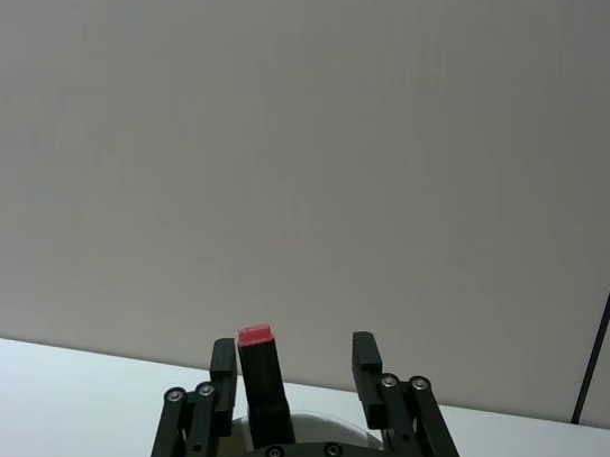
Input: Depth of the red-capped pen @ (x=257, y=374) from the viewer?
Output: around 15.9cm
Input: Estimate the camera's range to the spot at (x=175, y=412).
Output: around 14.5cm
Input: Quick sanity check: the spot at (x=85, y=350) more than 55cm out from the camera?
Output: no
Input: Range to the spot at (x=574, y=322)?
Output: around 29.0cm
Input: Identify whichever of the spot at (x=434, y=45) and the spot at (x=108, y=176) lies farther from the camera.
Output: the spot at (x=108, y=176)
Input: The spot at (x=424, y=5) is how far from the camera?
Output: around 23.8cm
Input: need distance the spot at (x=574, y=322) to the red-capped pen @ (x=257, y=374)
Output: around 23.1cm
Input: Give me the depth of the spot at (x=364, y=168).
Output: around 27.8cm
